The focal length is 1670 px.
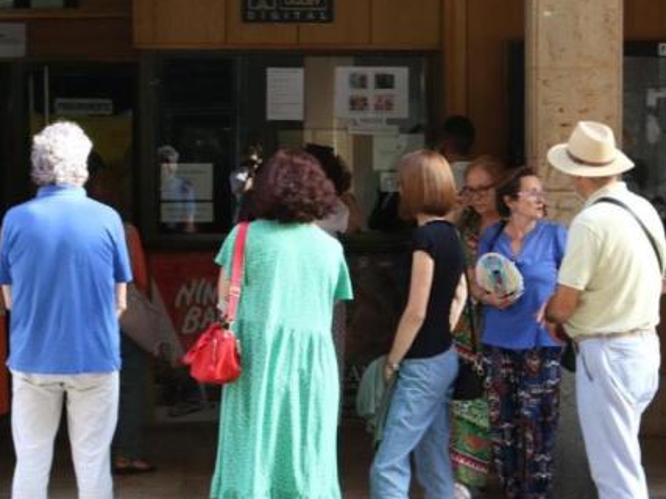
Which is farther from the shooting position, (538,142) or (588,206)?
(538,142)

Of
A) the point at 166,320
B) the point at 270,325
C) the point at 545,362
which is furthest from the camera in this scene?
the point at 166,320

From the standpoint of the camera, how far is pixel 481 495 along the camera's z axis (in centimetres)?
866

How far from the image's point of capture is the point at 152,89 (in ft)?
35.2

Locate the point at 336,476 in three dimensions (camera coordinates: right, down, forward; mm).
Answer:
(12, 855, 6284)

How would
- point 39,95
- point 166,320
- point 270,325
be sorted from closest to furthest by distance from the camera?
1. point 270,325
2. point 166,320
3. point 39,95

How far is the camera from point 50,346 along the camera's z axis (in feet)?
20.9

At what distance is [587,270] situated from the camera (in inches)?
254

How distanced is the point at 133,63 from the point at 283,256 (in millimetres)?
5970

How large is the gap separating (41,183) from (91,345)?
70 cm

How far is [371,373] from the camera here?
6643 millimetres

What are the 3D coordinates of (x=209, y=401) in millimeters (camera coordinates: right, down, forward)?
(-803, 991, 10875)

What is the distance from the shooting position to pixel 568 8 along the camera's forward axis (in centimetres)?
826

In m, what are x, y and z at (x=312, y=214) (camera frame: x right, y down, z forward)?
(-0.07, -0.13, 6.16)

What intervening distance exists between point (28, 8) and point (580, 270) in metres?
6.51

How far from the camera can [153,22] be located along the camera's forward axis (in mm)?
10670

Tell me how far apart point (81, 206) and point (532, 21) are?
2.84 metres

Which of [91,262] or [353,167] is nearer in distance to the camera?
[91,262]

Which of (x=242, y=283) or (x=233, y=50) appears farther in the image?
(x=233, y=50)

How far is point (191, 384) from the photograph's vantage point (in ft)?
35.4

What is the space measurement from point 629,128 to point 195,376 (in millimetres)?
5232

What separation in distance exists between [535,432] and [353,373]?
2876 mm

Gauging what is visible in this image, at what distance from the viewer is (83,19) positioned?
1184cm
